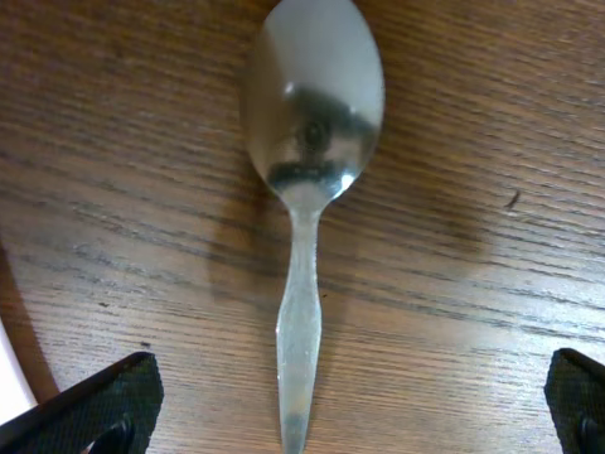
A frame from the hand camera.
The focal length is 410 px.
From the wrist cam's point of view, where is the utensil near (6,399) relative to the gripper's aim, horizontally and vertically, in centimeters? Count right and up as positive. Answer: -10.0, -2.4
How distant is the spoon near (311,102) from the gripper fingertips, in centimeters? Answer: 6.1
What is the projected distance from the fingertips to the utensil near (6,399) along the approach direction, in centimeters? Answer: 1.2
